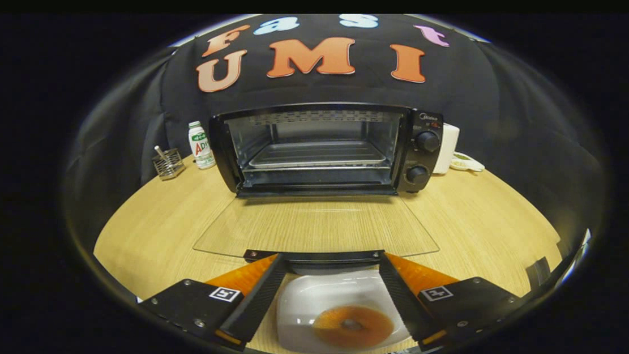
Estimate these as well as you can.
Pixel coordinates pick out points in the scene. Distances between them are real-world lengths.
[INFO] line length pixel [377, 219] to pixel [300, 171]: 5.7 inches
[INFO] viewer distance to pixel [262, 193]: 11.7 inches
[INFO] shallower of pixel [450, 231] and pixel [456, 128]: pixel [450, 231]
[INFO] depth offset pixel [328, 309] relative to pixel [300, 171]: -6.8 inches
